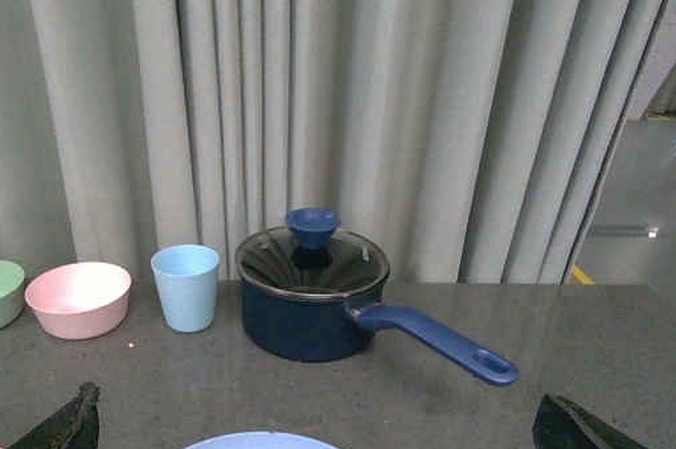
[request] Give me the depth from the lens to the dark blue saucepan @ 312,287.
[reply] 54.1 centimetres
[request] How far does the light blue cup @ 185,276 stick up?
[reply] 8.3 centimetres
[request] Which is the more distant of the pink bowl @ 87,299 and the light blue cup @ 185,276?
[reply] the pink bowl
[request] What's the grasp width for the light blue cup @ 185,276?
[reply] 6.6 centimetres
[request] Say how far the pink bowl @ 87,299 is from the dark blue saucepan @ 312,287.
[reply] 30.8 centimetres
